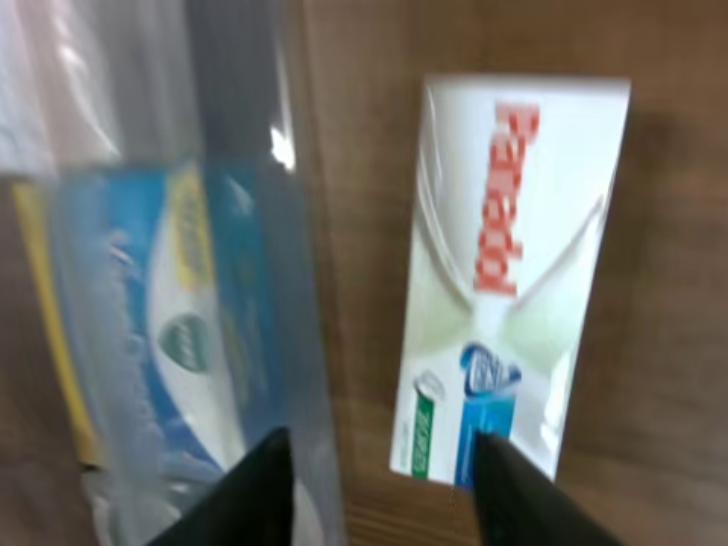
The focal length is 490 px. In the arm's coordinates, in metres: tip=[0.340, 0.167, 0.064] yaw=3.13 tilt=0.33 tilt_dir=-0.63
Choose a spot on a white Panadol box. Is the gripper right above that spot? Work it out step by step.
White Panadol box: at (519, 135)
Spot straight below the gripper: (442, 353)
Gap right in the picture ≈ 0.017 m
Gap up in the picture ≈ 0.060 m
Picture right, in the arm's axes = (cos(yaw), sin(yaw)) = (cos(3.13), sin(3.13)) = (-1.000, 0.012)
Picture up, in the arm's axes = (-sin(yaw), cos(yaw)) = (-0.012, -1.000)
Move = gap right × picture right + gap up × picture up = 0.017 × (-1.000, 0.012) + 0.060 × (-0.012, -1.000) = (-0.018, -0.060) m
Goal = tip + move = (0.340, 0.167) + (-0.018, -0.060) = (0.322, 0.107) m
Length of the move = √((-0.018)² + (-0.060)²) = 0.063 m
Lined up (within 0.02 m)? 0.063 ≥ 0.02, so no
